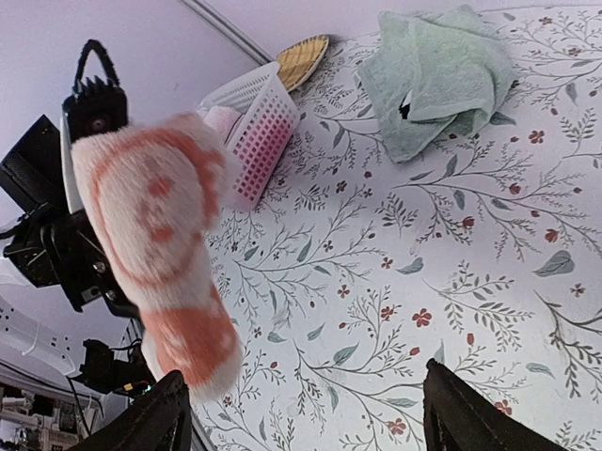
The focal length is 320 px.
<question>how far away is the surface at 434,309 from the surface at 469,218</question>
<answer>0.087 m</answer>
<question>how far away is the surface at 208,153 from the surface at 25,272</question>
<answer>0.279 m</answer>
<question>how far away is the surface at 318,403 from the surface at 35,255</question>
<answer>0.304 m</answer>
<question>Distance of the surface at 416,412 from the lens?</question>
<answer>0.217 m</answer>
